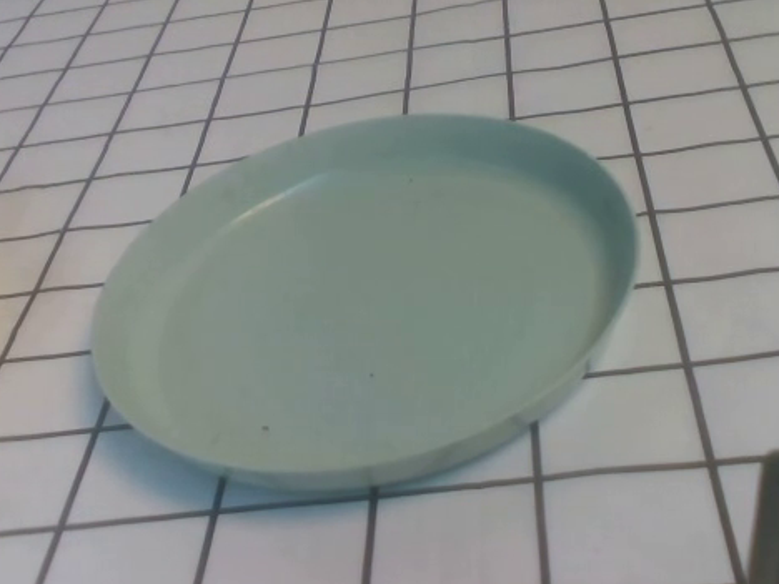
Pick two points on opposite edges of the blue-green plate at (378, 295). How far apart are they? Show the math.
Actual size ≈ 19.5 cm
Edge pixels: (99, 371), (635, 237)
Size in pixels = √((635 - 99)² + (371 - 237)²) = 552 px
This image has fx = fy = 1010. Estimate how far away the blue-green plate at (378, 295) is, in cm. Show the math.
Depth = focal length × actual size / size in pixels = 1010 × 19.5 / 552 = 35.7 cm
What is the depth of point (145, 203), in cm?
47.6
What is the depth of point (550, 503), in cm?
30.3
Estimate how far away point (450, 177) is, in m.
0.433
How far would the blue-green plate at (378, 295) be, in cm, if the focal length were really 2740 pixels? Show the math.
Depth = focal length × actual size / size in pixels = 2740 × 19.5 / 552 = 96.8 cm
